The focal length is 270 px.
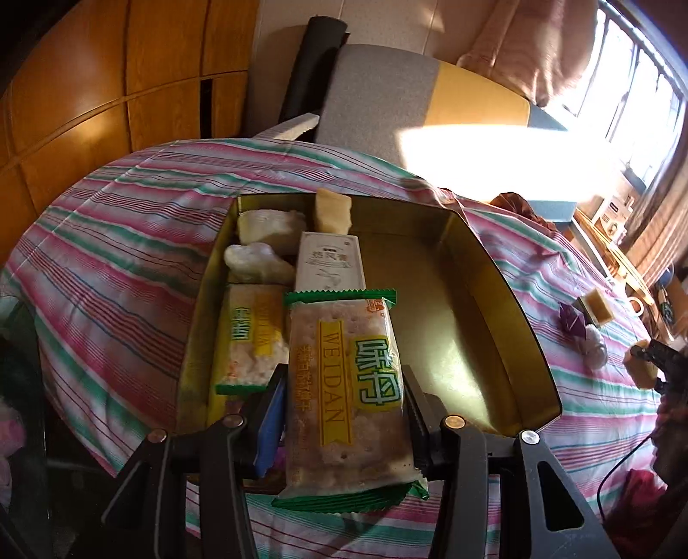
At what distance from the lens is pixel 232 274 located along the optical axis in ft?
0.736

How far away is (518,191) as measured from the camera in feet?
2.639

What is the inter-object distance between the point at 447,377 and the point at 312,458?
173 mm

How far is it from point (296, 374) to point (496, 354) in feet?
0.750

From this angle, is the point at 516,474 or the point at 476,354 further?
the point at 476,354

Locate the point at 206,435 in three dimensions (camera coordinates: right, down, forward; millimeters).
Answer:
(-42, 42, 67)

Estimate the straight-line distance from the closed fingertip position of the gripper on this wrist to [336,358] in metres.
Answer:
0.025

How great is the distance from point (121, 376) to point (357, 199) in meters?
0.306

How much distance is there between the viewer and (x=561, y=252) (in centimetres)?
41.2

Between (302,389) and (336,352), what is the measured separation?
0.021 metres

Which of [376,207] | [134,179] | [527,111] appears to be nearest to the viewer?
[376,207]

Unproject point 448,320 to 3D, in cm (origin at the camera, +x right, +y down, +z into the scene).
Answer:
(11.1, 2.1, 26.0)

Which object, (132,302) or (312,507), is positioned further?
(132,302)

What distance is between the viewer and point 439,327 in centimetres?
25.3

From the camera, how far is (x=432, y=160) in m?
0.840

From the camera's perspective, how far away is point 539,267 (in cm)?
36.1

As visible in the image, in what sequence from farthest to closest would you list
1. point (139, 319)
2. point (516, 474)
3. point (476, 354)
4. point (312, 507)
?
1. point (476, 354)
2. point (139, 319)
3. point (312, 507)
4. point (516, 474)

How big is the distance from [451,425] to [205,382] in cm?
15.7

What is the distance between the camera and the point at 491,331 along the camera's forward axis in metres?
0.255

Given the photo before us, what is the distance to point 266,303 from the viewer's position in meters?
0.204

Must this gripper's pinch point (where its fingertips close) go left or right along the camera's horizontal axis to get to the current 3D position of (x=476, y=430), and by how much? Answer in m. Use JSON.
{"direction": "right", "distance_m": 0.044}

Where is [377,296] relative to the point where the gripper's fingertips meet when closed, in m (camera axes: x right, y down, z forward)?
(0.019, -0.037, 0.005)

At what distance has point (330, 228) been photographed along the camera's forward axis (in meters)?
0.241

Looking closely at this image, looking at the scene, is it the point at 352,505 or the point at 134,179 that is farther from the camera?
the point at 134,179

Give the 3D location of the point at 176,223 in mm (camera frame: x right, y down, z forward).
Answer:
(-223, -104, 293)

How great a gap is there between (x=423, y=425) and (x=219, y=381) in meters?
0.139

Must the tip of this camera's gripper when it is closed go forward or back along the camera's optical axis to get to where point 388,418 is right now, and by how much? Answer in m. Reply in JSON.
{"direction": "back", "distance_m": 0.041}
